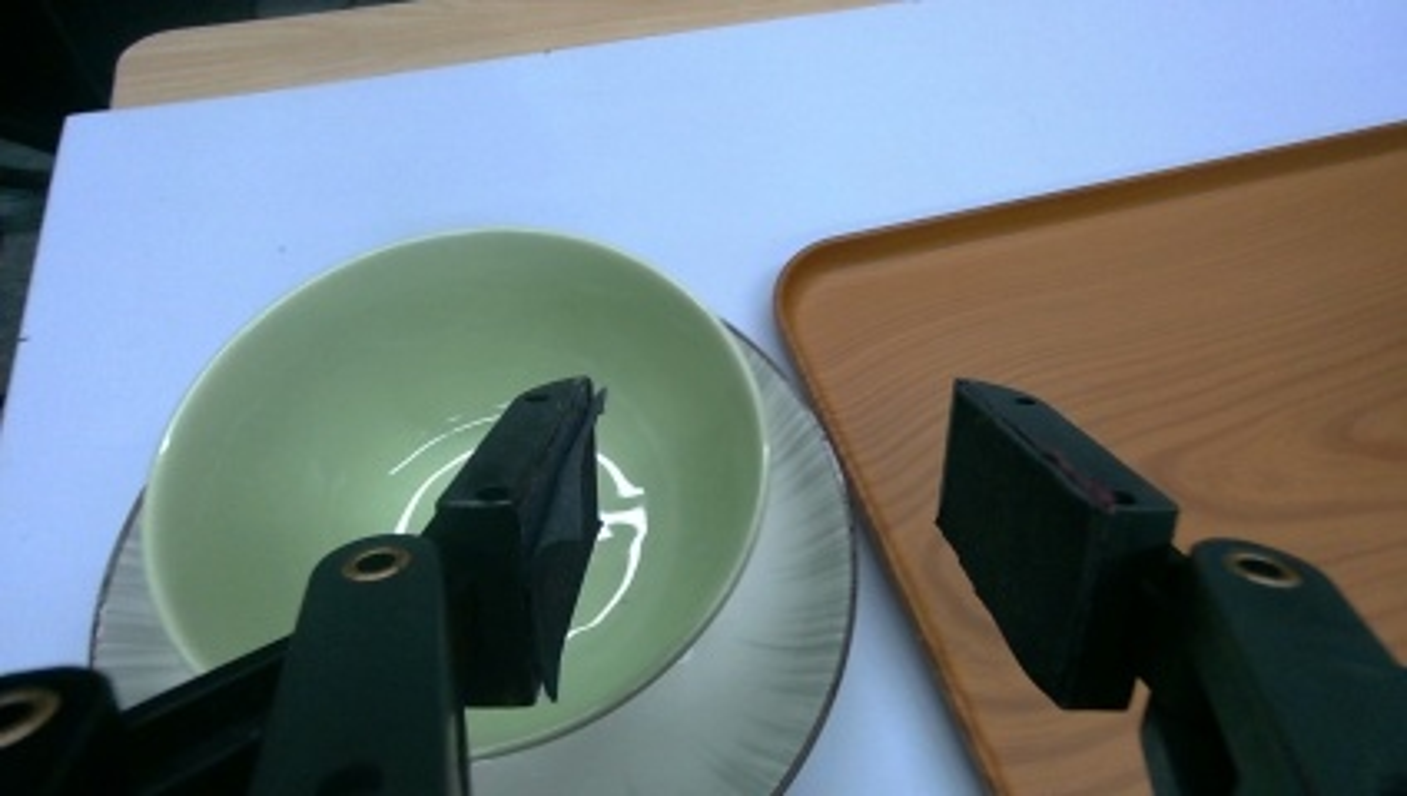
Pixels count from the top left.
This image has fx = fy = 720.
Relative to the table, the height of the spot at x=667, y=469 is 27 mm.
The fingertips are 104 mm off the table.
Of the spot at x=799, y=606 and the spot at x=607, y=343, the spot at x=799, y=606 is lower.
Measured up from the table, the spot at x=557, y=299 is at 57 mm.
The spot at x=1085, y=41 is 0 mm above the table.
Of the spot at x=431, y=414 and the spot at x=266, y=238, the spot at x=431, y=414 is higher.
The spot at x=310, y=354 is 59 mm above the table.
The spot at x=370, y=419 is 36 mm above the table.
